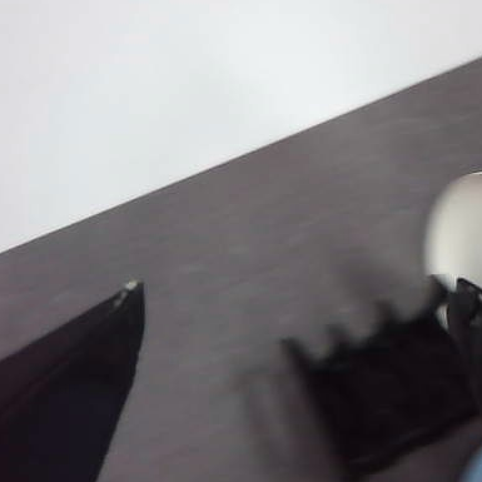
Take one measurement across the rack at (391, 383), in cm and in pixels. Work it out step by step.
Real size ≈ 12.8 cm
Edges: (365, 338), (418, 448)
Size in pixels = √((418 - 365)² + (448 - 338)²) = 122 px
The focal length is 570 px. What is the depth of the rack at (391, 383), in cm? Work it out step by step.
Depth = focal length · real size / size in pixels = 570 · 12.8 / 122 = 59.8 cm
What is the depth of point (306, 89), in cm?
90.2
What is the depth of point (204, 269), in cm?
77.3
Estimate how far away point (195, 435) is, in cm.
59.5
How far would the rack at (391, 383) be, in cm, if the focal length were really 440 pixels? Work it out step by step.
Depth = focal length · real size / size in pixels = 440 · 12.8 / 122 = 46.2 cm
